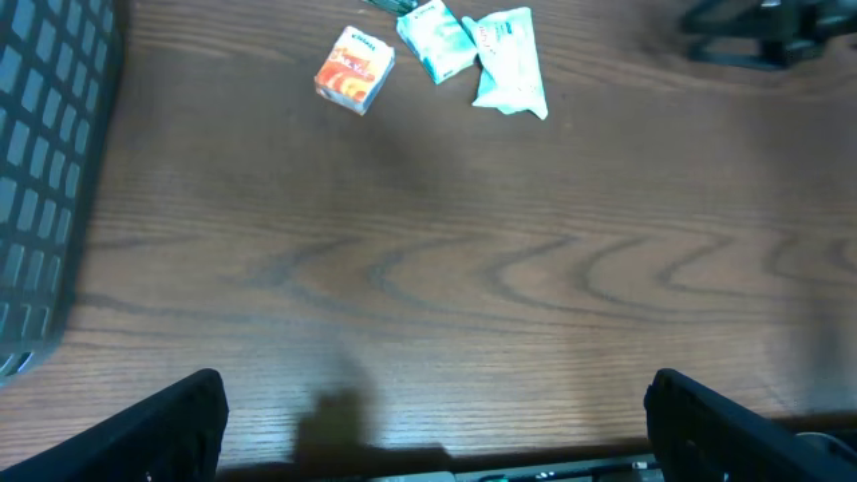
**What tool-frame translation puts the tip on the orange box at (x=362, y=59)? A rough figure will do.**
Left by 0.07 meters; up by 0.05 meters; forward by 0.39 meters.

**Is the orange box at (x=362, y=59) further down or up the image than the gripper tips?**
Up.

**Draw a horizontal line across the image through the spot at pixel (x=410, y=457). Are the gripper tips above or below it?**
Above.

